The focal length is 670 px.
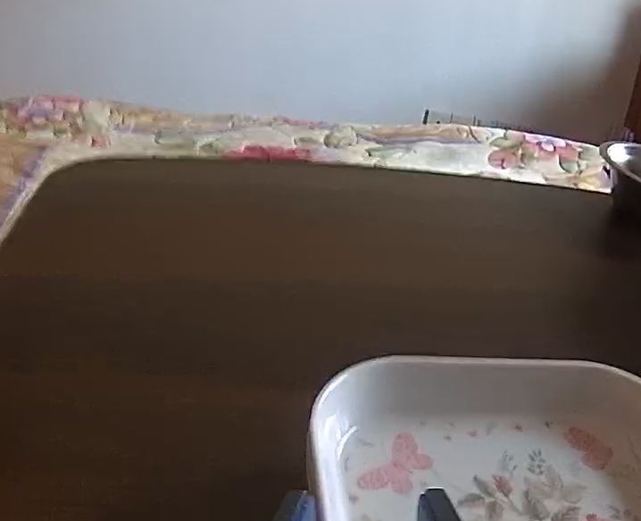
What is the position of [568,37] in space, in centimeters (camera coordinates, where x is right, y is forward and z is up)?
(82.6, 208.6, 78.9)

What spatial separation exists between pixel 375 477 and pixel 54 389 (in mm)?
139

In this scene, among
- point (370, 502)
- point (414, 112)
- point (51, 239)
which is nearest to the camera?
point (370, 502)

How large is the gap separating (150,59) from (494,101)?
1.15 metres

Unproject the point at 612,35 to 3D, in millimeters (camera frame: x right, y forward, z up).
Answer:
(998, 2086, 824)

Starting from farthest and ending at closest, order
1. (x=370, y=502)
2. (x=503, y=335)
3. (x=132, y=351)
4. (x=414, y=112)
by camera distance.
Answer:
(x=414, y=112), (x=503, y=335), (x=132, y=351), (x=370, y=502)

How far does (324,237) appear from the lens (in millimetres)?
393

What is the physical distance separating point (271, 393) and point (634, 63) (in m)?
2.32

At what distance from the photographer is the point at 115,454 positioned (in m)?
0.23

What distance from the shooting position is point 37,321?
296mm

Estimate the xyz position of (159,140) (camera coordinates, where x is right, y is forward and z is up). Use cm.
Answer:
(-31.1, 124.9, 23.6)

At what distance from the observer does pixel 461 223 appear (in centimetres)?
43.6

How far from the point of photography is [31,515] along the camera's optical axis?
20.0 centimetres

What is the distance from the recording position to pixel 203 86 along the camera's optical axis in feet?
6.84

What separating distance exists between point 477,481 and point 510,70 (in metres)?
2.14

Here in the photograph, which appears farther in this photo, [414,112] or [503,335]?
[414,112]

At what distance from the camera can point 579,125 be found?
7.369ft

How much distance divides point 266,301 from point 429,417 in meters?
0.12

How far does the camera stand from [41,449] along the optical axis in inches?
8.93

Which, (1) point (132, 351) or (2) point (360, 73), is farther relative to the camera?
(2) point (360, 73)

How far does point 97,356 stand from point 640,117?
2.30 meters

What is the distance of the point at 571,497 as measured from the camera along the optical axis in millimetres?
201
